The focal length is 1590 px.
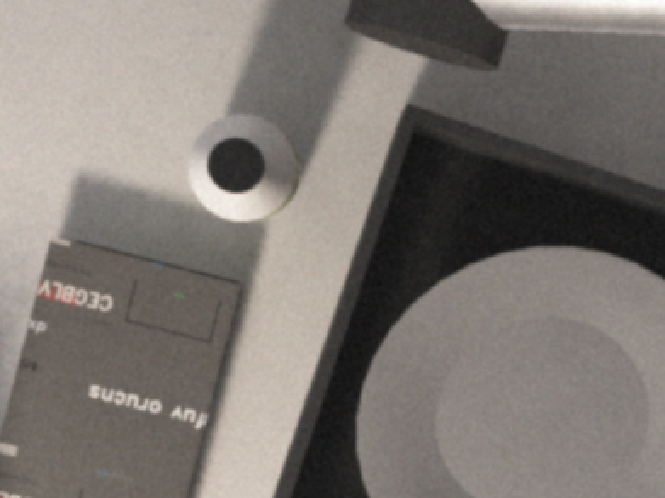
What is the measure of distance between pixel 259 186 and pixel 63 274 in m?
0.188

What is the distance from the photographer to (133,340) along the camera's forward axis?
99.9cm

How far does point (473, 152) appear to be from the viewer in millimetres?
1018

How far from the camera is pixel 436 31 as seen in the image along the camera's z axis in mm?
837

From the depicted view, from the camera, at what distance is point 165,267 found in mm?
997

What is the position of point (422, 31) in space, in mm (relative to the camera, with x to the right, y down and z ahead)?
(48, -115, 837)

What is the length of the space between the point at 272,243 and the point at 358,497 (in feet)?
0.565

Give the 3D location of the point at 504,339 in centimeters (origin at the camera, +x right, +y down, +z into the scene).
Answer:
(10.4, 5.5, 96.3)

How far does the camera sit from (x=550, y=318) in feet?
3.150

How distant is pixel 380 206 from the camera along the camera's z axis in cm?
90.2

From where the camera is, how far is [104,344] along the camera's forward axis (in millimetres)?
999

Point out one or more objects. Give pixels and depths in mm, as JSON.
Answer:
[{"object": "plate", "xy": [545, 424], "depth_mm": 978}, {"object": "book", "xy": [111, 396], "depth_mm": 1000}, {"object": "bottle", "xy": [244, 169], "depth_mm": 844}]

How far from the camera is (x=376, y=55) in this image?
3.345 ft
